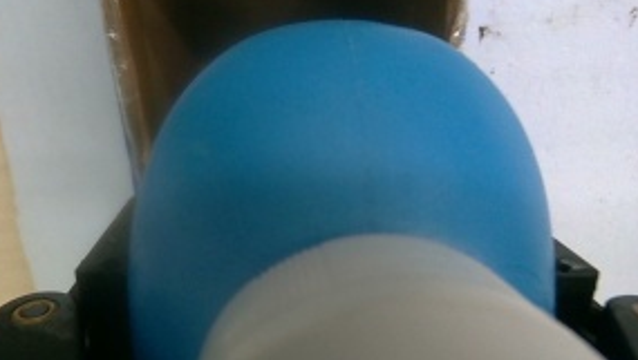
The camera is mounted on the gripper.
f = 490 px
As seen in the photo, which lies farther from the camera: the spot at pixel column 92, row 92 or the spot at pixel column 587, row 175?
The spot at pixel column 587, row 175 is further.

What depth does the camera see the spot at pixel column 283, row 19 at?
About 11.4 inches.

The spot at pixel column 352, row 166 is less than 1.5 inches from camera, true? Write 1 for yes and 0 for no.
0

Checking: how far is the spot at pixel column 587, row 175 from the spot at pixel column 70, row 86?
Looks like 13.3 inches.

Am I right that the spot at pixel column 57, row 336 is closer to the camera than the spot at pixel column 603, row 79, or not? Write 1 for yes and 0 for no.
1

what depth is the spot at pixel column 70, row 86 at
It's roughly 11.4 inches from the lens.

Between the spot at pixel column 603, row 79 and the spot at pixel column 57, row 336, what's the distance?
Around 13.5 inches, point to point.

